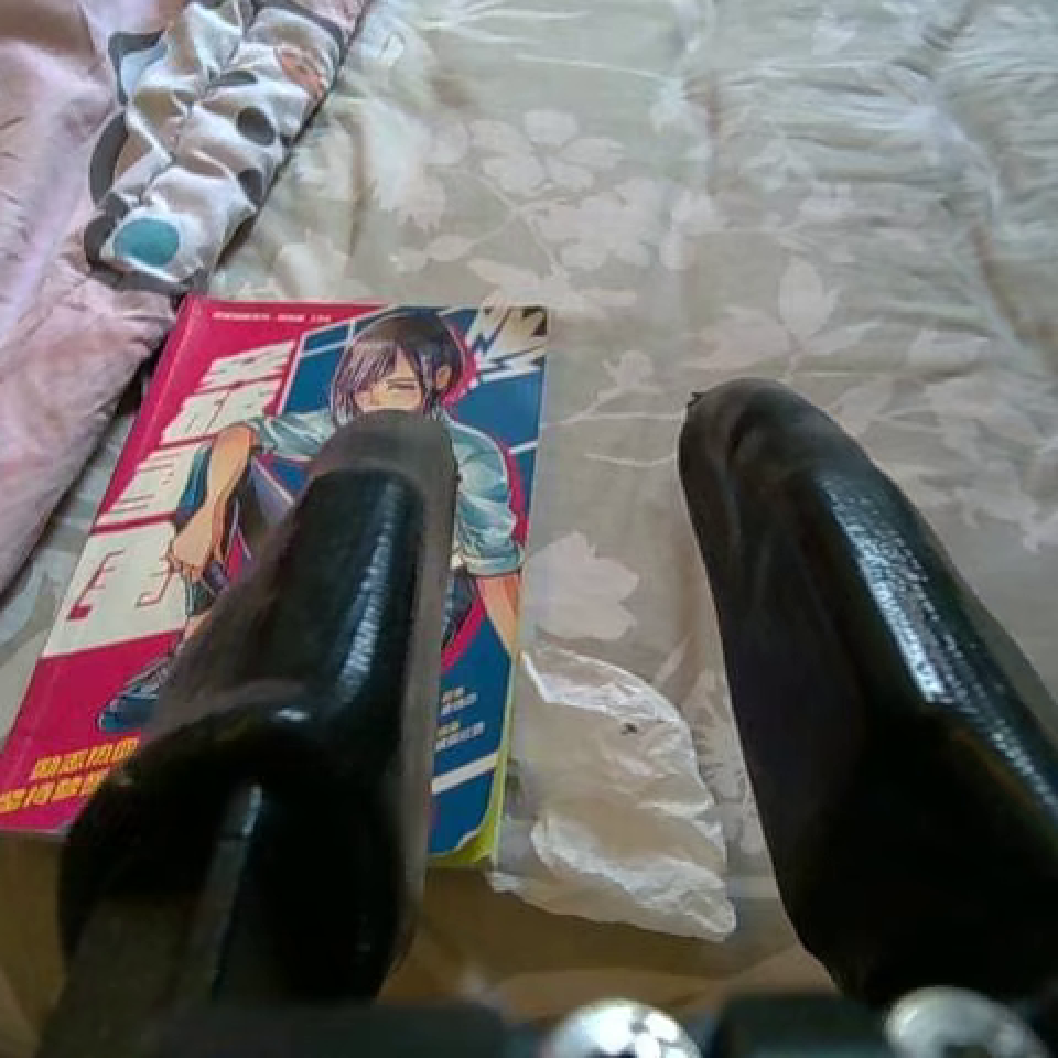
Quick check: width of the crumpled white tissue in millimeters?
56 millimetres
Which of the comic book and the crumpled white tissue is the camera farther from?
The comic book
